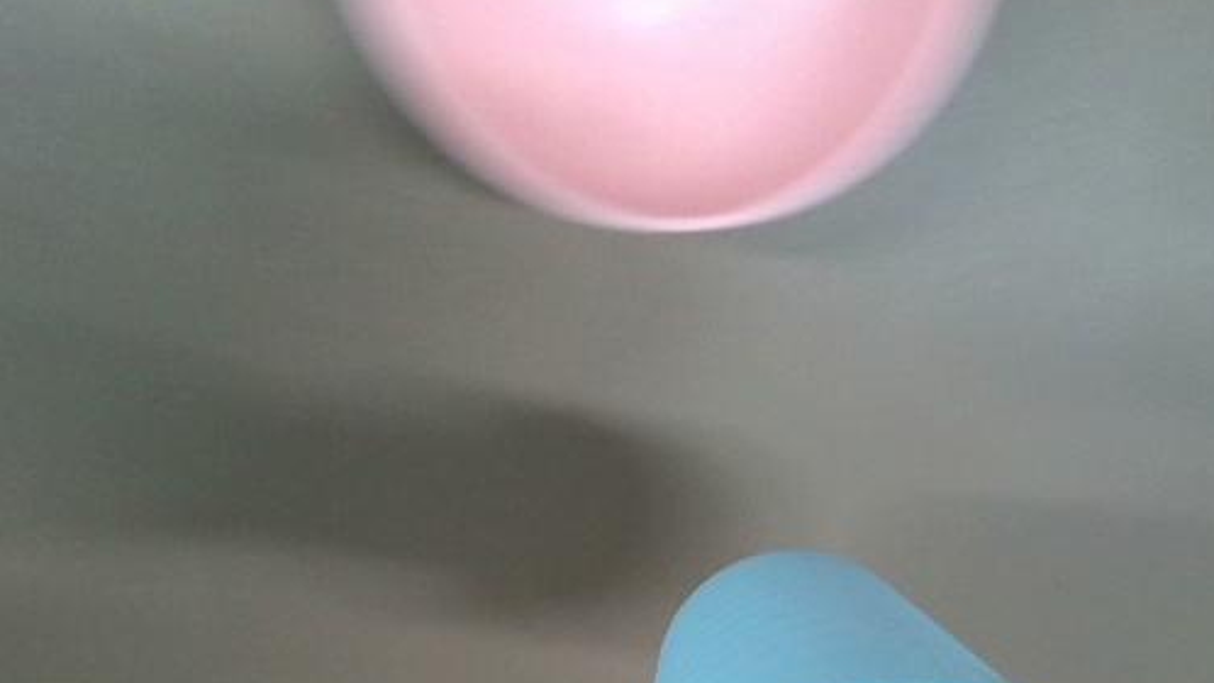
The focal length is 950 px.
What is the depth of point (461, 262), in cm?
26.6
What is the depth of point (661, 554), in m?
0.30
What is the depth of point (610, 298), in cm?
27.2
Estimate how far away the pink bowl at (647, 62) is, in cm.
25.4
